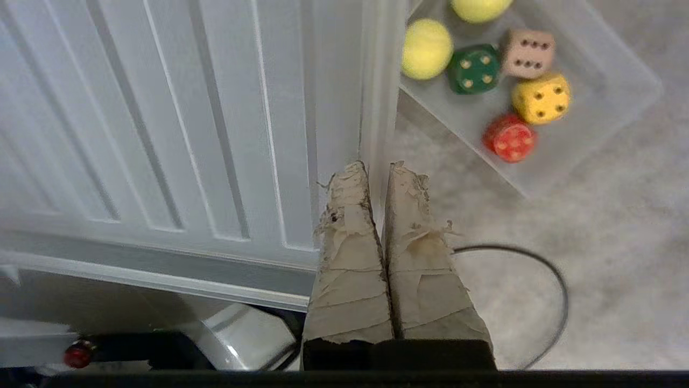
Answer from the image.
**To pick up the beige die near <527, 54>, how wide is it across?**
5.6 cm

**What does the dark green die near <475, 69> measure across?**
5.8 cm

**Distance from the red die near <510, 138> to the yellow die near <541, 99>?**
5.5 cm

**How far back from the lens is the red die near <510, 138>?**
41.9 cm

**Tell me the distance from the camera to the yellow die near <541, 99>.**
39.6 cm

